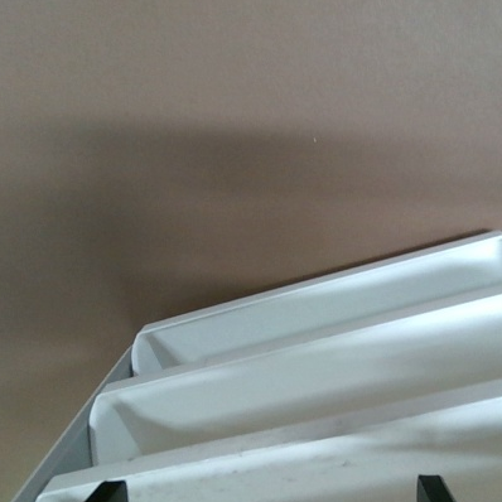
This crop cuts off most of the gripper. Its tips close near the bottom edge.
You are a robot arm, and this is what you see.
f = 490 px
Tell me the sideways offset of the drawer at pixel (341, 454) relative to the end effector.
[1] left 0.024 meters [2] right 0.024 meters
[2] right 0.024 meters
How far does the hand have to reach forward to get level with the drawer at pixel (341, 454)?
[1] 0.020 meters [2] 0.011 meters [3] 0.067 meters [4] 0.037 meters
[4] 0.037 meters
